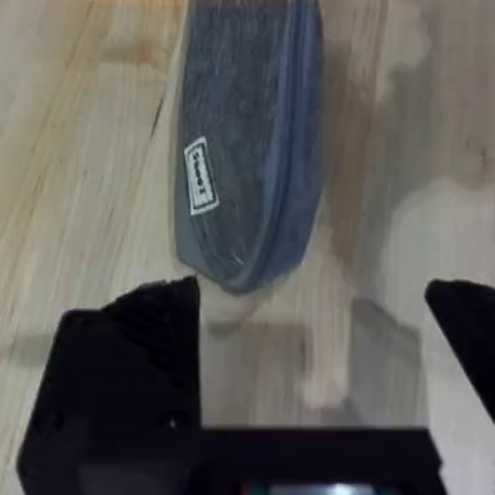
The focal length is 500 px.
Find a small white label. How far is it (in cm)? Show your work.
Pixel: (201, 178)
Endpoints: (195, 140), (204, 212)
Size in pixels = √((204 - 195)² + (212 - 140)²) = 73 px
True size ≈ 3.9 cm
Depth = focal length · true size / size in pixels = 500 · 3.9 / 73 = 26.7 cm
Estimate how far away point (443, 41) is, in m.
0.342
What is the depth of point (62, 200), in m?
0.304
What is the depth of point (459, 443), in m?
0.275
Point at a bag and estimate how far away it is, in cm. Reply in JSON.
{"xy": [249, 131], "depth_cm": 22.6}
